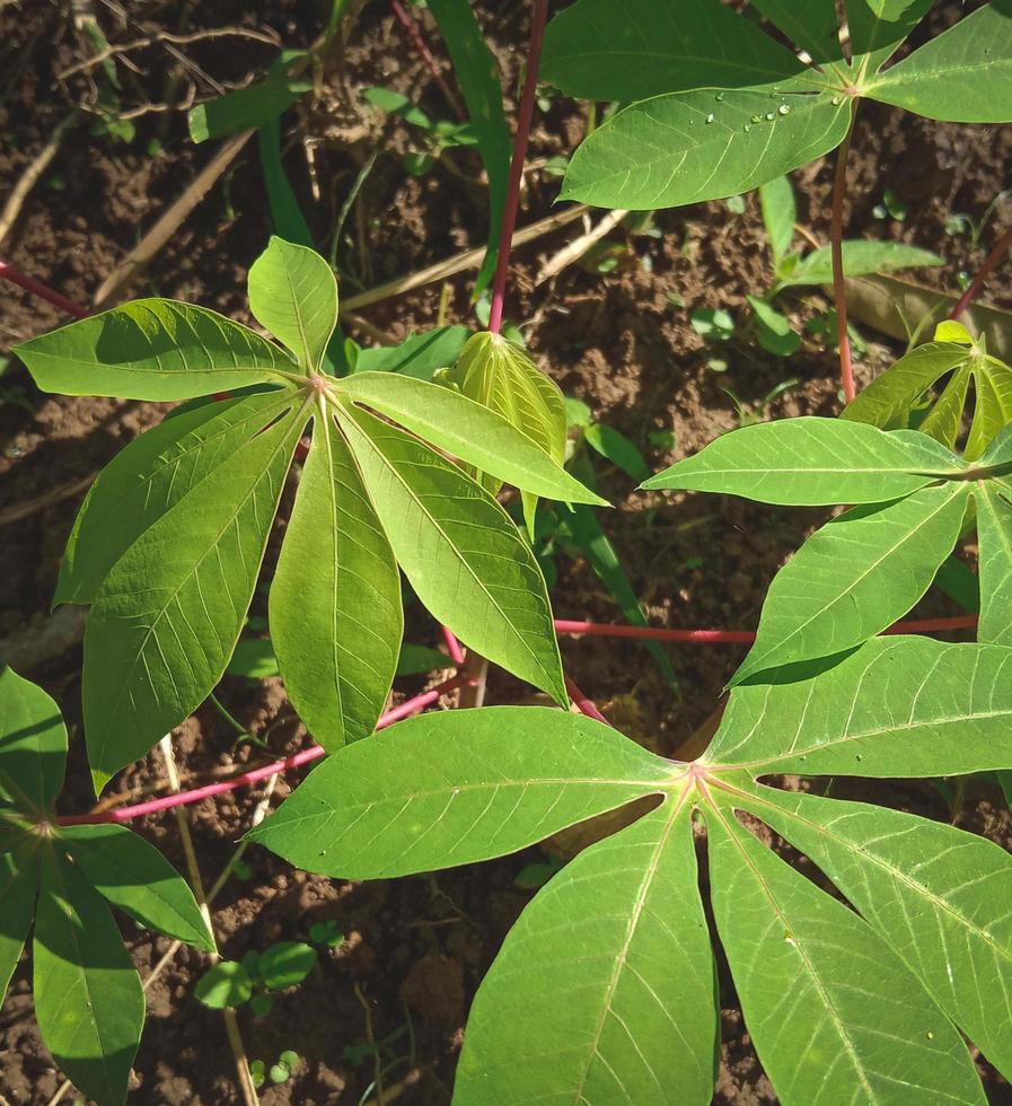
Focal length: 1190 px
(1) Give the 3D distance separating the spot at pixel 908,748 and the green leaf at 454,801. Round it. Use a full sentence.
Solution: A straight line from the spot at pixel 908,748 to the green leaf at 454,801 would be 0.13m long.
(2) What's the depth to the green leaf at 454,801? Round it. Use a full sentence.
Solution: The green leaf at 454,801 lies at roughly 0.34m from the camera.
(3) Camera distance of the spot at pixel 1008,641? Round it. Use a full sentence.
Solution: The spot at pixel 1008,641 appears at a camera distance of 0.35m.
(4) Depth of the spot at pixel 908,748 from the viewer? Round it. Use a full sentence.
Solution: The distance between the lens and the spot at pixel 908,748 is 0.35m.
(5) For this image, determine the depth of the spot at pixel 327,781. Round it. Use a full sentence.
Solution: From where the picture was taken, the spot at pixel 327,781 is about 0.34m away.
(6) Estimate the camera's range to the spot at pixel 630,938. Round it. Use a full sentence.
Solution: In camera coordinates, the spot at pixel 630,938 has a depth of 0.33m.
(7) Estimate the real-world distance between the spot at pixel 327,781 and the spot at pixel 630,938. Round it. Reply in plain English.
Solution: Straight-line distance, the spot at pixel 327,781 to the spot at pixel 630,938: 0.09m.
